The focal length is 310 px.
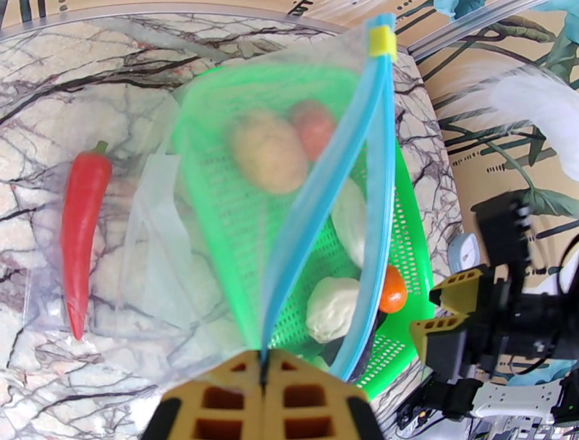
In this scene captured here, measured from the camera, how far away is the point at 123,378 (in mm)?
253

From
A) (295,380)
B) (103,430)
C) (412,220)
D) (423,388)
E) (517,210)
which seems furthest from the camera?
(423,388)

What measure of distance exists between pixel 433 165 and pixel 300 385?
2.060 feet

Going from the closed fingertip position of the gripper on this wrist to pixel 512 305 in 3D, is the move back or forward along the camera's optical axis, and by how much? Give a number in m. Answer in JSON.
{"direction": "forward", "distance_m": 0.072}

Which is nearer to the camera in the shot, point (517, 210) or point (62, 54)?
point (517, 210)

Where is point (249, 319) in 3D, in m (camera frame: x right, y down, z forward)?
(-0.016, 0.086, 0.243)

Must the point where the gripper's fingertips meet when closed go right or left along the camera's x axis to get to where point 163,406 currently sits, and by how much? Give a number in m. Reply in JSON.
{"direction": "left", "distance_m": 0.028}

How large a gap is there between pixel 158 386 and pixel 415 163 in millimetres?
558

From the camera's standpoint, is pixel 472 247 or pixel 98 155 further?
pixel 472 247

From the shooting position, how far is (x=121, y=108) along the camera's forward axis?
0.30 m

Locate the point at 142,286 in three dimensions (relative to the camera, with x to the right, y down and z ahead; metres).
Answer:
(-0.128, 0.072, 0.284)

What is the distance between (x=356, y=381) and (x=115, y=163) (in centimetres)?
37.0

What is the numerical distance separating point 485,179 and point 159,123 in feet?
2.29

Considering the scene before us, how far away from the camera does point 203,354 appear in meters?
0.29

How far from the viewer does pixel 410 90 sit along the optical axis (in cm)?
57.9

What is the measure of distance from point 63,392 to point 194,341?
169 millimetres

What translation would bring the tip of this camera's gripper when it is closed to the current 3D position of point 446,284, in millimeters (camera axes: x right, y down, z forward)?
(163, 15, 150)

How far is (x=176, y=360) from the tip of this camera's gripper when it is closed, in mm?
239

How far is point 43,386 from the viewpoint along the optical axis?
0.21m

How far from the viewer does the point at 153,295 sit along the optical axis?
0.29 m

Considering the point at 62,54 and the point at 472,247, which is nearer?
the point at 62,54

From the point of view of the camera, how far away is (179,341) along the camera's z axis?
288 millimetres

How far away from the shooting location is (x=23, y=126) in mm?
242

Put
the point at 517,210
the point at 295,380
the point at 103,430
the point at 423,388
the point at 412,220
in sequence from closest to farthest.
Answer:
the point at 295,380
the point at 517,210
the point at 103,430
the point at 412,220
the point at 423,388

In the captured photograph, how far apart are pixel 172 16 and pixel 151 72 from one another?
10.8 cm

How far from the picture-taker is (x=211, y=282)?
316mm

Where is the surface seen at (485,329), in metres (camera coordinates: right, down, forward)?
(0.155, 0.081, 0.159)
